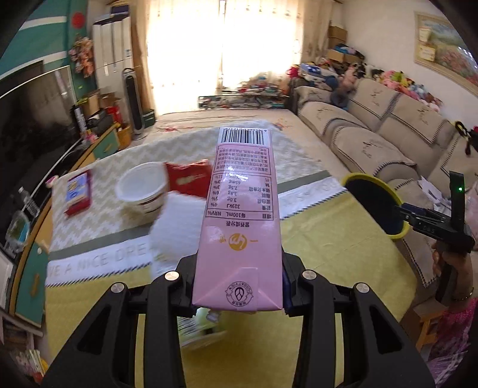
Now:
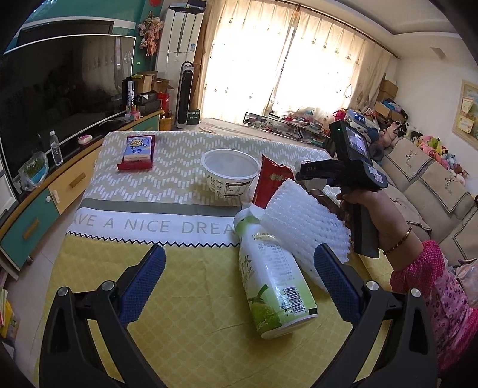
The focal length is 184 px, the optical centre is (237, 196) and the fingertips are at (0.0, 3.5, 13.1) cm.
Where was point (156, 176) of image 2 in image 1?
[94, 211]
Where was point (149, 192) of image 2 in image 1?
[91, 230]
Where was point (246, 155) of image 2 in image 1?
[159, 164]
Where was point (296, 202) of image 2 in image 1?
[177, 216]
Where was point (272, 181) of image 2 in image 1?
[181, 186]
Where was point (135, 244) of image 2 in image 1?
[86, 282]
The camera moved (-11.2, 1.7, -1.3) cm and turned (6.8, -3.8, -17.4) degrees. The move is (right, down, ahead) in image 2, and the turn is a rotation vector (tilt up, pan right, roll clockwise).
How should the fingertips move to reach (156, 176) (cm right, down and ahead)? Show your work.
Match in image 1: (94, 211)
Lens distortion: too large to triangulate
Depth by eye ~ 30.2 cm
Right of the camera ~ -14.2 cm
Down from the camera ~ -3.7 cm
From the fingertips = (right, down, depth) - fingertips = (-14.2, -3.7, 30.2) - (0.0, 3.5, 13.1) = (-14.2, -7.2, 17.1) cm
Would the fingertips close on that exact spot? no
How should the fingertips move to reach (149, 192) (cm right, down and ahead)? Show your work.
Match in image 1: (91, 230)
Lens distortion: too large to triangulate
Depth by eye ~ 26.8 cm
Right of the camera ~ -13.8 cm
Down from the camera ~ -0.6 cm
From the fingertips = (right, down, depth) - fingertips = (-13.8, -0.6, 26.8) - (0.0, 3.5, 13.1) = (-13.8, -4.1, 13.7) cm
Would the fingertips close on that exact spot? no
